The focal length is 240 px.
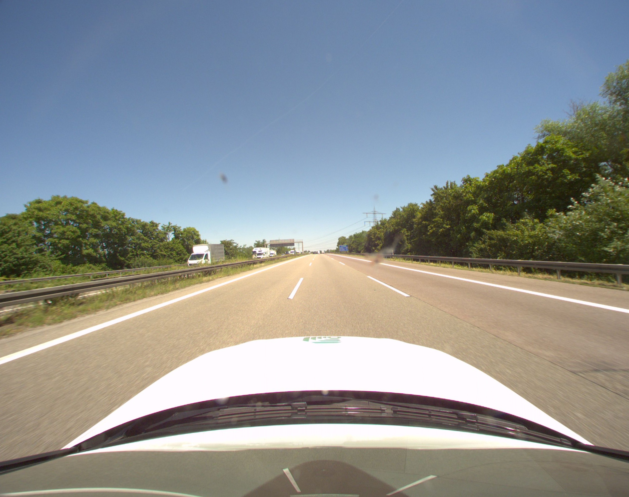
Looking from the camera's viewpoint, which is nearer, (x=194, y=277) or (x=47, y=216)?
(x=194, y=277)

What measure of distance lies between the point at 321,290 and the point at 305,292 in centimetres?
72

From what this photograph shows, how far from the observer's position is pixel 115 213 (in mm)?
36394

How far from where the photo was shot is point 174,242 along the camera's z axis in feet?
175

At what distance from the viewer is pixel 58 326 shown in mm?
5263

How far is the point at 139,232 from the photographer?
4325cm

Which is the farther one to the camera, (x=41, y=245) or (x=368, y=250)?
(x=368, y=250)

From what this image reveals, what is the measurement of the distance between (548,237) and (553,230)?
1.87 m

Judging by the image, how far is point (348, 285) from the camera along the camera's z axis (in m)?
10.2

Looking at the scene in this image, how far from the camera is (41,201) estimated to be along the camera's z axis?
2832cm

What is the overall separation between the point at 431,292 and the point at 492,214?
16.2 metres

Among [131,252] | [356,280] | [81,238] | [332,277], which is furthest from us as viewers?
[131,252]

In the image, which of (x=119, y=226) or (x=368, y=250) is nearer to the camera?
(x=119, y=226)

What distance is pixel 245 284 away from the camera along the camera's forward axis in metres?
11.5

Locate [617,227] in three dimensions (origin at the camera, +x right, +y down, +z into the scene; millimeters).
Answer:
(15600, -1005, 12276)

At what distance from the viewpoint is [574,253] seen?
11.9 metres

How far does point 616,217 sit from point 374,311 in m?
13.9

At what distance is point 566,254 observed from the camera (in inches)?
493

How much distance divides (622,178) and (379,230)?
46661 millimetres

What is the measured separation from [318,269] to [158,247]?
41580 mm

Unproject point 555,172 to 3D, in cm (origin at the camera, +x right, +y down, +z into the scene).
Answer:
(1848, -572, 1835)

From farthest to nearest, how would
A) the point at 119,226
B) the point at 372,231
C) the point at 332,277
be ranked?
1. the point at 372,231
2. the point at 119,226
3. the point at 332,277

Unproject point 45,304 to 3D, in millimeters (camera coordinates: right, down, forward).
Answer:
(-7702, 1606, 6619)
